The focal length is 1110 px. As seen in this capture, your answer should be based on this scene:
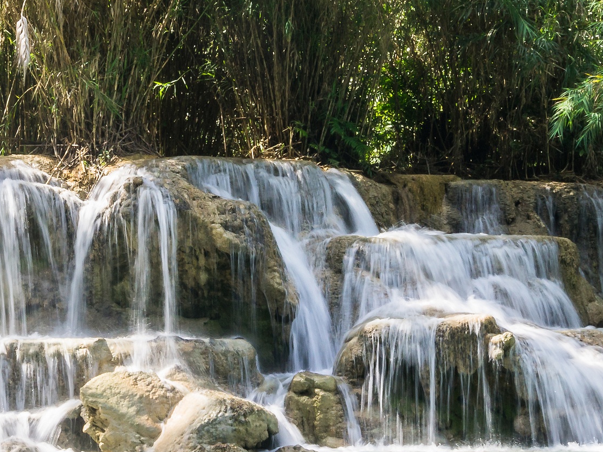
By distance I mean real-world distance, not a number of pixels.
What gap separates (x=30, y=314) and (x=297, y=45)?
4554 mm

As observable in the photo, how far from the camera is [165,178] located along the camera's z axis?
32.0 ft

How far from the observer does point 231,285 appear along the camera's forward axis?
31.4 ft

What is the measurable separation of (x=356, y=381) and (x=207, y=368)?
1.15 m

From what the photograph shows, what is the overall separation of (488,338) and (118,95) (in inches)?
175

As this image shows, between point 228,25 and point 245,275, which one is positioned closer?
point 245,275

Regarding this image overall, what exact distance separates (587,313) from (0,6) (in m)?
6.51

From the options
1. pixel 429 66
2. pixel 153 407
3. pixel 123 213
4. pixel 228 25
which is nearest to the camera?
pixel 153 407

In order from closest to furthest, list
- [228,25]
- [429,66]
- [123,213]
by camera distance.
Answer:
[123,213] → [228,25] → [429,66]

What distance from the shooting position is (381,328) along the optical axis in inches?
343

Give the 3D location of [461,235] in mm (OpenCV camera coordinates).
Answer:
(1509, 84, 10903)

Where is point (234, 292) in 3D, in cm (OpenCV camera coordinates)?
(-58, 57, 959)

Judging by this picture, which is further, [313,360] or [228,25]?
[228,25]

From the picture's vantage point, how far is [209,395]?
24.9 feet

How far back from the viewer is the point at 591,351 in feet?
29.6

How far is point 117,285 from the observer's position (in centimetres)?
962

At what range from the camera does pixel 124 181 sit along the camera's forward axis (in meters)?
9.63

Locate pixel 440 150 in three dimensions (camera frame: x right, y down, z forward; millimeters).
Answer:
(1830, -1014, 15108)

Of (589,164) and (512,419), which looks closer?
(512,419)

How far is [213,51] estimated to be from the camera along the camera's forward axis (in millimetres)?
12280

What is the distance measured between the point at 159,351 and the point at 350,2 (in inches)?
221

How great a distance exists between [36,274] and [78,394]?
2.09 meters

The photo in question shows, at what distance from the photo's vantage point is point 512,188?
511 inches
